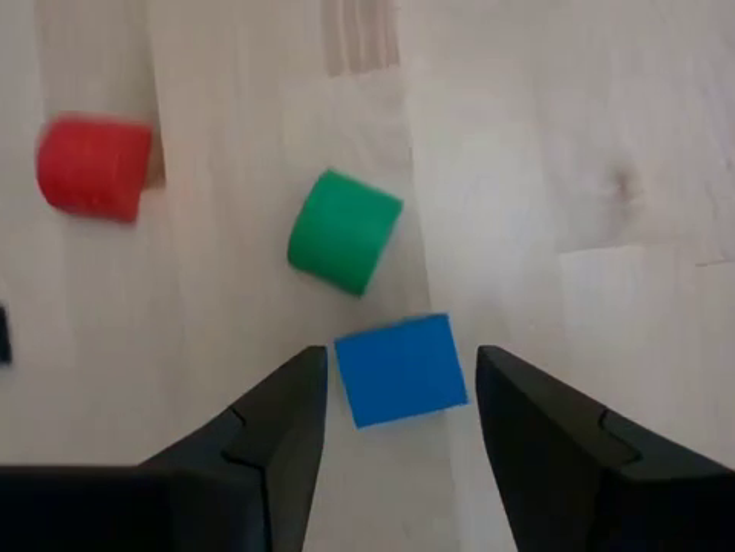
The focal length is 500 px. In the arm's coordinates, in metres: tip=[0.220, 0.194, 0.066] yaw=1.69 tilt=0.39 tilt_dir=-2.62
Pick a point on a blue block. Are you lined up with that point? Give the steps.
Blue block: at (398, 359)
Going straight down, the gripper lands at: (412, 336)
Error right in the image ≈ -0.004 m
Error up in the image ≈ -0.007 m
Image right, in the arm's axes = (cos(yaw), sin(yaw)) = (cos(1.69), sin(1.69)) = (-0.119, 0.993)
Image up, in the arm's axes = (-sin(yaw), cos(yaw)) = (-0.993, -0.119)
Move = error right * image right + error up * image up = -0.004 * (-0.119, 0.993) + (-0.007) * (-0.993, -0.119) = (0.007, -0.003) m
Target = tip + move = (0.220, 0.194) + (0.007, -0.003) = (0.227, 0.191) m
Length of the move = sqrt(0.007^2 + (-0.003)^2) = 0.008 m
Lined up (within 0.02 m)? 0.008 < 0.02, so yes
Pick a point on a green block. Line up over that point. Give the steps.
Green block: at (349, 212)
Going straight down, the gripper lands at: (412, 336)
Error right in the image ≈ -0.020 m
Error up in the image ≈ 0.041 m
Image right, in the arm's axes = (cos(yaw), sin(yaw)) = (cos(1.69), sin(1.69)) = (-0.119, 0.993)
Image up, in the arm's axes = (-sin(yaw), cos(yaw)) = (-0.993, -0.119)
Move = error right * image right + error up * image up = -0.020 * (-0.119, 0.993) + 0.041 * (-0.993, -0.119) = (-0.038, -0.025) m
Target = tip + move = (0.220, 0.194) + (-0.038, -0.025) = (0.182, 0.169) m
Length of the move = sqrt((-0.038)^2 + (-0.025)^2) = 0.045 m
Already lined up (within 0.02 m)? 0.045 >= 0.02, so no
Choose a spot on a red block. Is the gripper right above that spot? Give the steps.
Red block: at (95, 151)
Going straight down, the gripper lands at: (412, 336)
Error right in the image ≈ -0.109 m
Error up in the image ≈ 0.062 m
Image right, in the arm's axes = (cos(yaw), sin(yaw)) = (cos(1.69), sin(1.69)) = (-0.119, 0.993)
Image up, in the arm's axes = (-sin(yaw), cos(yaw)) = (-0.993, -0.119)
Move = error right * image right + error up * image up = -0.109 * (-0.119, 0.993) + 0.062 * (-0.993, -0.119) = (-0.049, -0.116) m
Target = tip + move = (0.220, 0.194) + (-0.049, -0.116) = (0.171, 0.078) m
Length of the move = sqrt((-0.049)^2 + (-0.116)^2) = 0.126 m
Lined up (within 0.02 m)? 0.126 >= 0.02, so no
